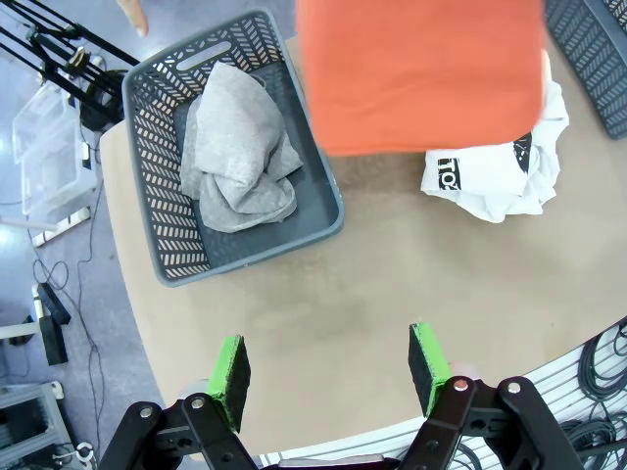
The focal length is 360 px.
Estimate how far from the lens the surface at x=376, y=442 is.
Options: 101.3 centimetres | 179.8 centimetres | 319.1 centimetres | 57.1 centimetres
57.1 centimetres

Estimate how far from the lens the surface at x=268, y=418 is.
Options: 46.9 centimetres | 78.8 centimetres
46.9 centimetres

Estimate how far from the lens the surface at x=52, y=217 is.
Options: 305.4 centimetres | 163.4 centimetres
163.4 centimetres

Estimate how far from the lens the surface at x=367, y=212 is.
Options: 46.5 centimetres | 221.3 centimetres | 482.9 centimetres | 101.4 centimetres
46.5 centimetres

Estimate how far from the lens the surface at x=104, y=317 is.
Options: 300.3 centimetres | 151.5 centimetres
151.5 centimetres

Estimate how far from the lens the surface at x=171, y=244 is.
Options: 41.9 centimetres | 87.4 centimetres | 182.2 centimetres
41.9 centimetres

